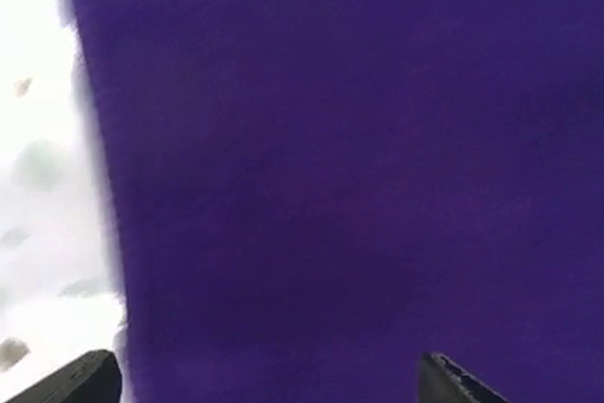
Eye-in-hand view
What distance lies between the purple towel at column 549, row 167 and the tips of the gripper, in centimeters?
12.1 cm.
